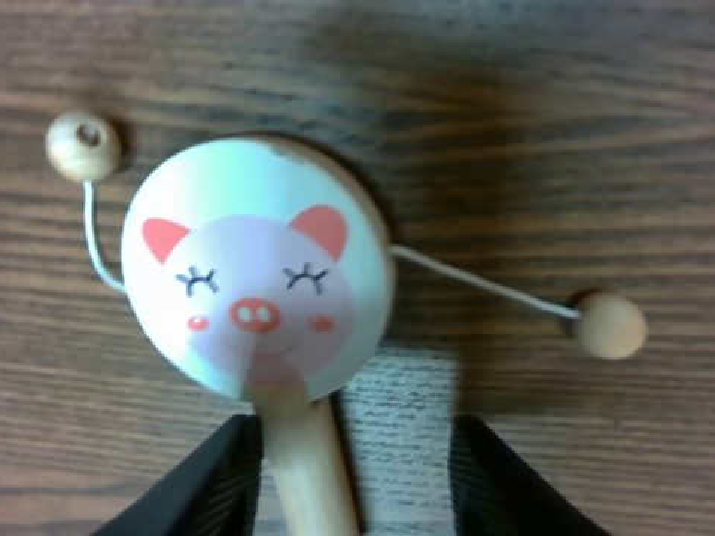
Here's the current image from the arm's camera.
Prompt: Which one's nearer, the little wooden pig-face drum at x=259, y=305 or pixel x=6, y=408?
Response: The little wooden pig-face drum at x=259, y=305

Prompt: Give the depth of the bead at x=82, y=145 relative to the camera. Roughly is fine.
Response: 3 inches

Prompt: How far does the camera sit from pixel x=261, y=45? Roughly is fine.
Response: 3 inches

Prompt: Camera distance of pixel x=678, y=282? Roughly is fine.
Response: 3 inches

Prompt: What is the distance between the camera and pixel x=58, y=183? Roughly is fine.
Response: 4 inches

Prompt: At what distance from the camera does pixel x=702, y=63 appear? Roughly is fine.
Response: 3 inches

Prompt: How far from the camera would you say pixel x=161, y=69 is? Roughly is fine.
Response: 3 inches

Prompt: What is the distance between the camera and pixel x=213, y=270? Roughly is fine.
Response: 3 inches

